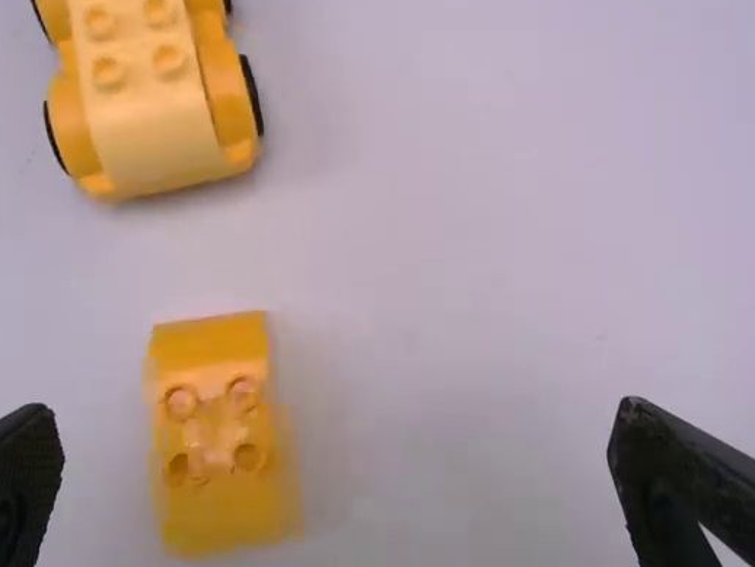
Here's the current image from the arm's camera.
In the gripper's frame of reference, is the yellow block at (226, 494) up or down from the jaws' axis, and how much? down: 1.8 in
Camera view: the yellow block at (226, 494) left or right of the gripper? left
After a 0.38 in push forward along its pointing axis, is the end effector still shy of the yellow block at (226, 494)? yep
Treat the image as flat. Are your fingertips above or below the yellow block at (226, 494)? above
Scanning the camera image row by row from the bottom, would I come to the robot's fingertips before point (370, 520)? nope
